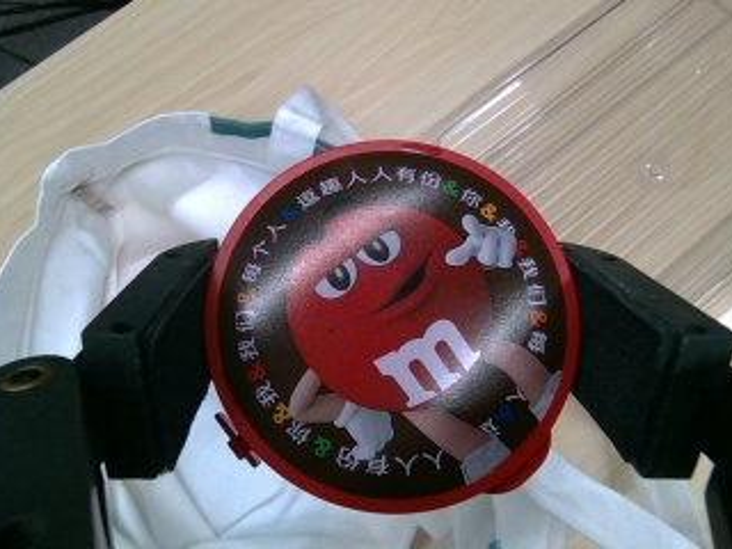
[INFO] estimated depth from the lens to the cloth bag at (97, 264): 26.7 cm
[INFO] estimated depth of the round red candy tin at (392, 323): 8.7 cm
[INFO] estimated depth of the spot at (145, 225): 30.0 cm
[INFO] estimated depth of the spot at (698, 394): 7.4 cm
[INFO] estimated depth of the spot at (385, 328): 8.7 cm
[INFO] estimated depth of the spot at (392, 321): 8.7 cm
